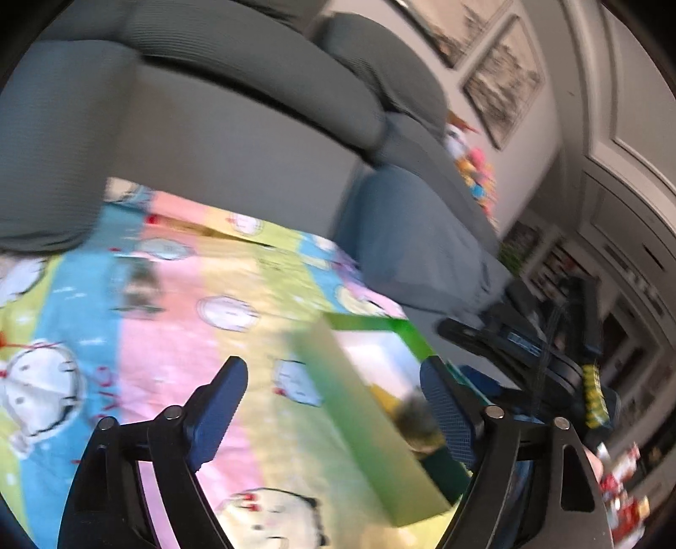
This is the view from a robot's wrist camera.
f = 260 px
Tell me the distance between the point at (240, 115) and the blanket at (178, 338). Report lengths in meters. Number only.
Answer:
0.467
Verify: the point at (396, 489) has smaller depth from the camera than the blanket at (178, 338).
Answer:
yes
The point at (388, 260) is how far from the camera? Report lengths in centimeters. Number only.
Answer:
63.1
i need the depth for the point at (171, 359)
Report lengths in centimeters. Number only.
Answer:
23.3
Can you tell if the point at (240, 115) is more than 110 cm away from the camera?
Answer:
no
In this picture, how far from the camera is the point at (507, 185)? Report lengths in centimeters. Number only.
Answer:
151.0
